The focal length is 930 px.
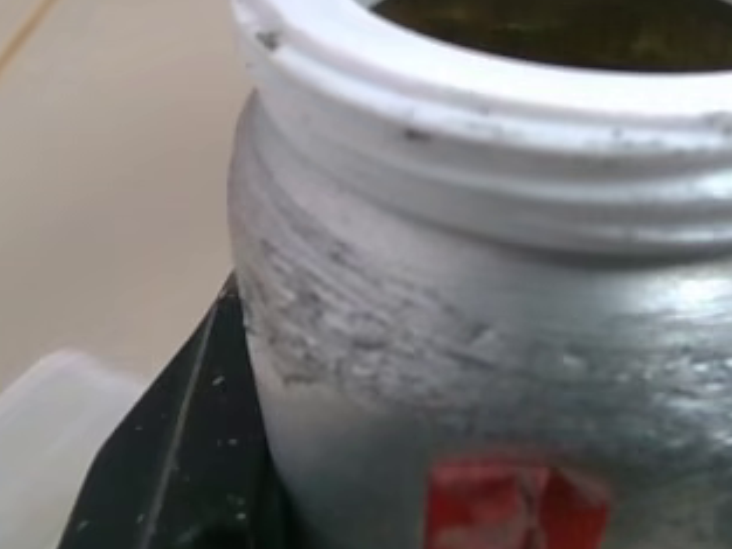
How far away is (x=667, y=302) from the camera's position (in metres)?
0.05

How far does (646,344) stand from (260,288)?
0.95 inches

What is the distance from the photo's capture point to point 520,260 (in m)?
0.05

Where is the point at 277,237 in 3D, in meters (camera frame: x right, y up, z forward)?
(-0.005, 0.002, 0.057)

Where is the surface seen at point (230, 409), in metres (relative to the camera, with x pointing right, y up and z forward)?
(-0.010, -0.010, 0.069)

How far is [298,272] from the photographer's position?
57 mm

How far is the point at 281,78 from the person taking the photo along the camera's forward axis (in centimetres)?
5.2

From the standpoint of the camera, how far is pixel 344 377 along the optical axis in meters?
0.06

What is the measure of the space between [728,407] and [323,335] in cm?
2.4

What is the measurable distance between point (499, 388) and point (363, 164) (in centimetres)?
1.5

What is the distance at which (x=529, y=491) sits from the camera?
55mm

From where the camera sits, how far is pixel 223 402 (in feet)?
0.23

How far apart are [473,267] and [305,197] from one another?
1.1cm

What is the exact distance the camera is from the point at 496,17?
0.07m

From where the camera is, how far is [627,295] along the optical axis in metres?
0.05

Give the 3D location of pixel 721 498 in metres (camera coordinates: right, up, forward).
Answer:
(0.021, -0.014, 0.055)
